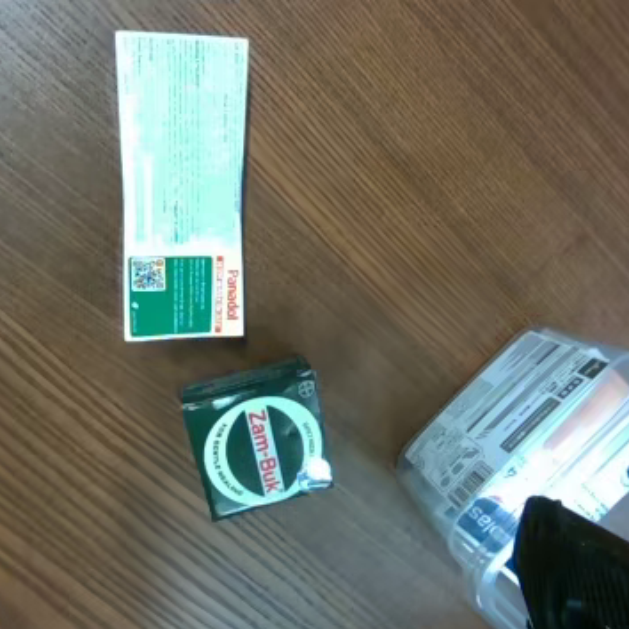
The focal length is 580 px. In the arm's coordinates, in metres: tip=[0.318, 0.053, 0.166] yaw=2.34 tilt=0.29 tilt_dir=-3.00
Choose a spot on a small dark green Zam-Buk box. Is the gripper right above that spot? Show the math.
Small dark green Zam-Buk box: at (253, 414)
Spot straight below the gripper: (178, 320)
Gap right in the image: about 0.033 m
Gap up in the image: about -0.044 m
Image right, in the arm's axes = (cos(yaw), sin(yaw)) = (cos(2.34), sin(2.34)) = (-0.696, 0.718)
Image up, in the arm's axes = (-sin(yaw), cos(yaw)) = (-0.718, -0.696)
Move = gap right * image right + gap up * image up = 0.033 * (-0.696, 0.718) + (-0.044) * (-0.718, -0.696) = (0.009, 0.054) m
Goal = tip + move = (0.318, 0.053) + (0.009, 0.054) = (0.327, 0.107) m
Length of the move = sqrt(0.009^2 + 0.054^2) = 0.055 m
Lined up (within 0.02 m)? 0.055 >= 0.02, so no
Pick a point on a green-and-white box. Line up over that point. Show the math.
Green-and-white box: at (182, 71)
Spot straight below the gripper: (178, 320)
Gap right in the image: about 0.003 m
Gap up in the image: about 0.098 m
Image right, in the arm's axes = (cos(yaw), sin(yaw)) = (cos(2.34), sin(2.34)) = (-0.696, 0.718)
Image up, in the arm's axes = (-sin(yaw), cos(yaw)) = (-0.718, -0.696)
Move = gap right * image right + gap up * image up = 0.003 * (-0.696, 0.718) + 0.098 * (-0.718, -0.696) = (-0.072, -0.066) m
Goal = tip + move = (0.318, 0.053) + (-0.072, -0.066) = (0.246, -0.013) m
Length of the move = sqrt((-0.072)^2 + (-0.066)^2) = 0.098 m
Already lined up (within 0.02 m)? 0.098 >= 0.02, so no
